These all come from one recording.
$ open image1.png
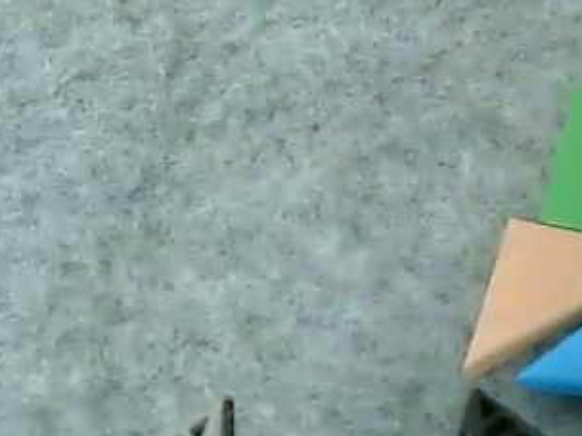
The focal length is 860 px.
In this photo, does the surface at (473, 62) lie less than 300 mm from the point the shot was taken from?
yes
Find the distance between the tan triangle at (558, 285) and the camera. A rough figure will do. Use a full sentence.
In this image, the depth of the tan triangle at (558, 285) is roughly 159 mm.
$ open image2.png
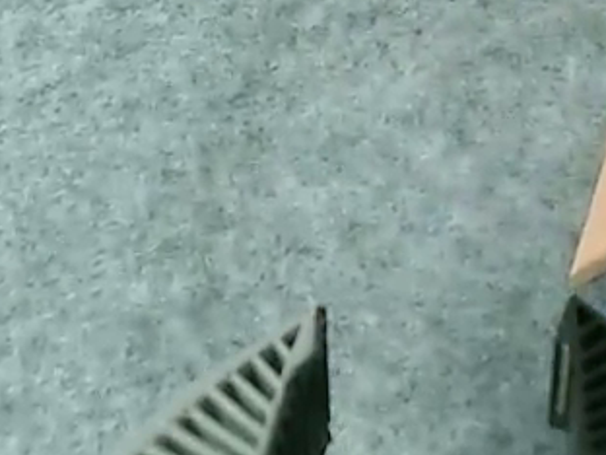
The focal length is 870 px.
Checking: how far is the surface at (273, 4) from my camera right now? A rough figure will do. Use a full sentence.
The distance between the lens and the surface at (273, 4) is 211 mm.
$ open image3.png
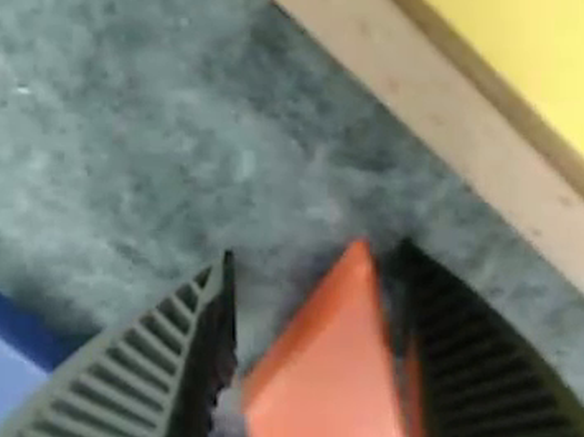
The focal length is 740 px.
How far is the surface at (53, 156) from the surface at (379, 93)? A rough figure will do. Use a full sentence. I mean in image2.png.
The direct distance between the surface at (53, 156) and the surface at (379, 93) works out to 79 mm.
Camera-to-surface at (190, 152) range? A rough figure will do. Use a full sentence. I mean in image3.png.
Relative to the camera, the surface at (190, 152) sits at a depth of 104 mm.
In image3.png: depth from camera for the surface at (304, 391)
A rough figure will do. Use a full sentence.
The depth of the surface at (304, 391) is 114 mm.
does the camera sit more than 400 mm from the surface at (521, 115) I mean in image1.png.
no
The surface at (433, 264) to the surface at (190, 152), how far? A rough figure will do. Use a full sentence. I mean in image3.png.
Taking depth into account, the surface at (433, 264) and the surface at (190, 152) are 39 mm apart.
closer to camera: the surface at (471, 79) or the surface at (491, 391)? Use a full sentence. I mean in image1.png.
Depth-wise, of the surface at (471, 79) and the surface at (491, 391), the nearer is the surface at (491, 391).
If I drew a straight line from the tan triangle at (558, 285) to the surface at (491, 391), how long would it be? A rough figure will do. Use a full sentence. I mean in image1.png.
The direct distance between the tan triangle at (558, 285) and the surface at (491, 391) works out to 23 mm.
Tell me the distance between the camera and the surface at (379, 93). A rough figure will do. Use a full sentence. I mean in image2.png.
Relative to the camera, the surface at (379, 93) sits at a depth of 192 mm.
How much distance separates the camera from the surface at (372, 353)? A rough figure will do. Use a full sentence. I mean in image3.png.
The camera is separated from the surface at (372, 353) by 110 mm.
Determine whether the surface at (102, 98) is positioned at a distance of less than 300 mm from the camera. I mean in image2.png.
yes
